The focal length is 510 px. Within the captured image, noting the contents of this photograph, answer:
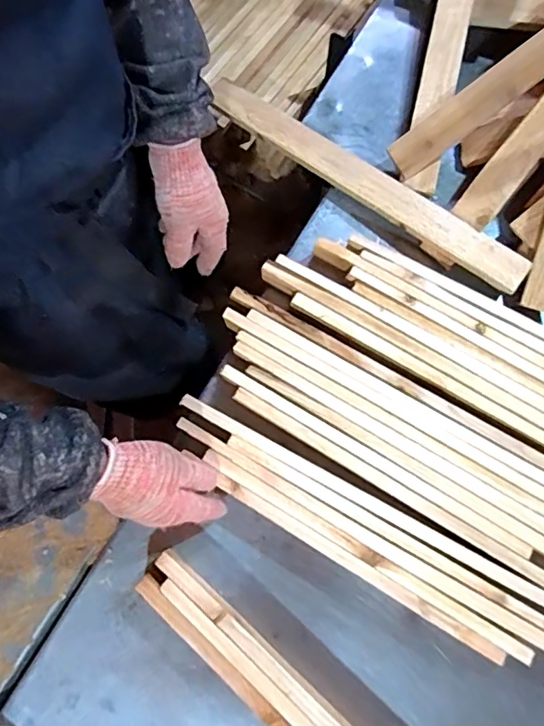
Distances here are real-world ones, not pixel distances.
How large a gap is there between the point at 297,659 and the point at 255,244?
103.2 centimetres

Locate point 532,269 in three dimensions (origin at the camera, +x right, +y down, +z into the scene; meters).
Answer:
(0.321, -0.117, 0.615)

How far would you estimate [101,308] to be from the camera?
1.834ft

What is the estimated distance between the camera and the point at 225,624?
53.4 centimetres

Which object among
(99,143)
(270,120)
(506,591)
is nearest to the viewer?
(99,143)

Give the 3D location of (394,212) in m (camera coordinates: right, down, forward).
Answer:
(0.159, -0.196, 0.644)

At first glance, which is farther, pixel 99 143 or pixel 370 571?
pixel 370 571

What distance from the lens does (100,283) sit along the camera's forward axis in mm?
537

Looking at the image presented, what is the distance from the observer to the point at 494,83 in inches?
24.33

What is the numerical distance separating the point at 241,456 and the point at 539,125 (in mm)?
538

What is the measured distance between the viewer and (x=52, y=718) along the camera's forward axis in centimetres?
55.8

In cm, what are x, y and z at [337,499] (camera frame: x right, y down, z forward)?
(7.1, 14.6, 56.2)

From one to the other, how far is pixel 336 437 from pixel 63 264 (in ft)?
1.114

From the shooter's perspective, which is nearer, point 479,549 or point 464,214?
point 479,549

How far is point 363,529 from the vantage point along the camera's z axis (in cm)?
55.5

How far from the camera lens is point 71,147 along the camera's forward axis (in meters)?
0.345

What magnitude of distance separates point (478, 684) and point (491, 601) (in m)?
0.104

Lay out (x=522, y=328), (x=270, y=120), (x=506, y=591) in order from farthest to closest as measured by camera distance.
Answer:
1. (x=270, y=120)
2. (x=522, y=328)
3. (x=506, y=591)

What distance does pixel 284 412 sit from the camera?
0.584m

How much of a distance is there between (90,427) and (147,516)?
0.107m

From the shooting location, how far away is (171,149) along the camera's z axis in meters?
0.490

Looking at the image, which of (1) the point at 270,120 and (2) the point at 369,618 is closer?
(2) the point at 369,618

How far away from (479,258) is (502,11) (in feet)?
1.206
